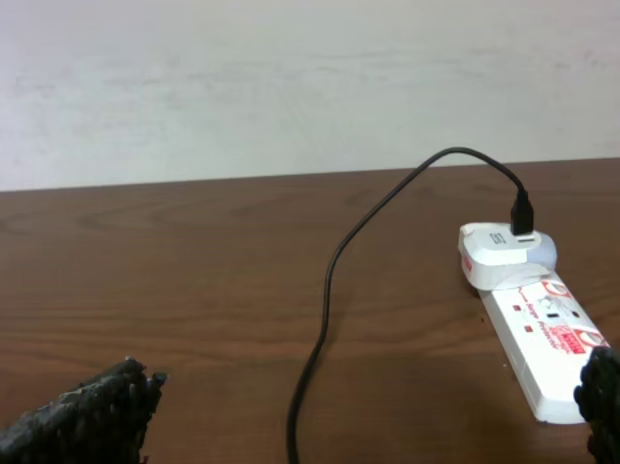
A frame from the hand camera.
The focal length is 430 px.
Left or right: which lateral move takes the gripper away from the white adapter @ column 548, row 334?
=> left
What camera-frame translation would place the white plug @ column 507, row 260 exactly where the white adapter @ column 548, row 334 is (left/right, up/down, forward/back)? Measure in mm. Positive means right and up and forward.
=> [+16, -48, -36]
